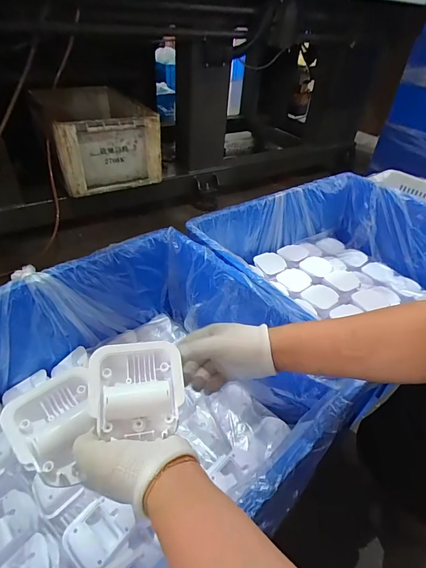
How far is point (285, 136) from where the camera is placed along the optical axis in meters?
2.33

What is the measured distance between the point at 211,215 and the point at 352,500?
28.29 inches

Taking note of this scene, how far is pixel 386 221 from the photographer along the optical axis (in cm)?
106.7

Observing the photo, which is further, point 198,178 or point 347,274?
point 198,178

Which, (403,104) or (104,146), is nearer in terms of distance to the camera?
(104,146)

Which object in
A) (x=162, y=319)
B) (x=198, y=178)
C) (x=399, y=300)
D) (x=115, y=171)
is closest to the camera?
(x=162, y=319)

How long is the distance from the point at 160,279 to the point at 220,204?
3.075 ft

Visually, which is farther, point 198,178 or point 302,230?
point 198,178

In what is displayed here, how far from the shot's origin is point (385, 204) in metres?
1.06

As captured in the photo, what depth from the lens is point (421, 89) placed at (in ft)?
4.89

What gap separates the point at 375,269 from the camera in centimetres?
107.7

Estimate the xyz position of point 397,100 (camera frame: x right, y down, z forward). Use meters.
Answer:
(0.896, -0.888, 1.590)

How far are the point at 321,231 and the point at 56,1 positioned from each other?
3.124 ft

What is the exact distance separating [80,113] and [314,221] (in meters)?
1.13

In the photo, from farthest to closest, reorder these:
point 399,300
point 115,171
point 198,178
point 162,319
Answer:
point 198,178, point 115,171, point 399,300, point 162,319

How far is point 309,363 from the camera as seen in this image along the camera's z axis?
0.38 meters

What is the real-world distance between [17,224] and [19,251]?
112 millimetres

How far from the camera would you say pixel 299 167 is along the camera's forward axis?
1.92 m

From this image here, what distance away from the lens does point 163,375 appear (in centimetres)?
34.3

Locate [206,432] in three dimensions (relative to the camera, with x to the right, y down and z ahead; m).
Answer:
(-0.012, 0.287, 0.635)

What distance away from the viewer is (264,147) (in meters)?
2.42

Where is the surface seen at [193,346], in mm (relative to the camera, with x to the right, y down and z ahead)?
(-23, 73, 381)

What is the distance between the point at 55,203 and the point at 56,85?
0.42m
